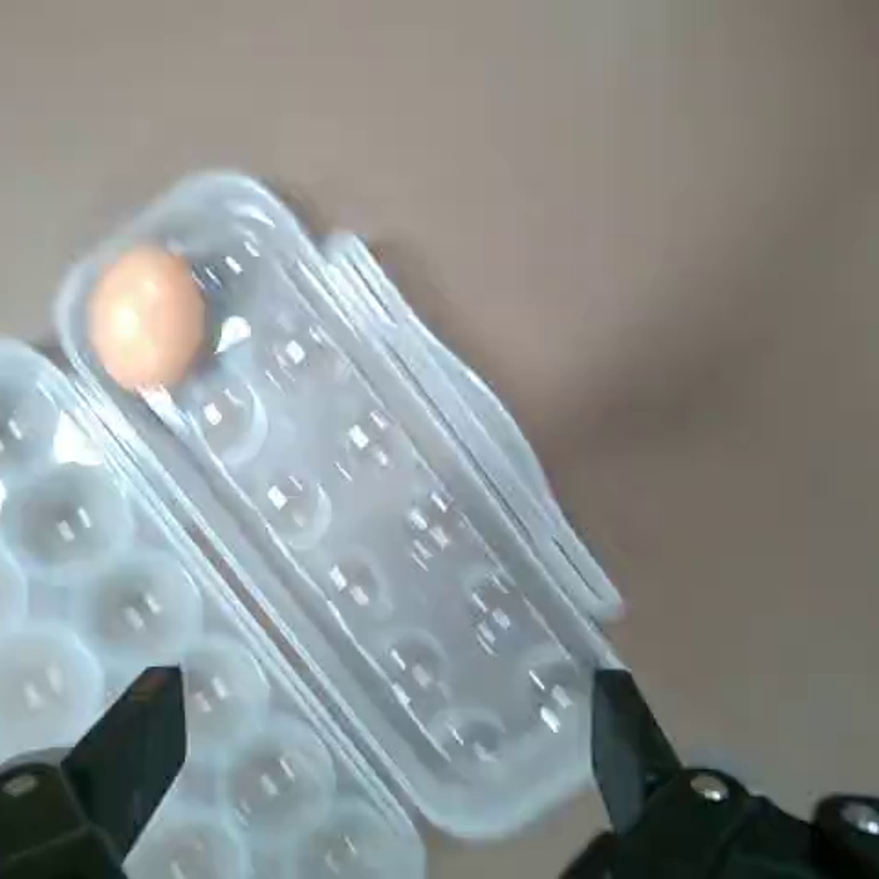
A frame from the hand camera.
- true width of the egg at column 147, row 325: 5 centimeters
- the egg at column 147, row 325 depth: 27 centimeters
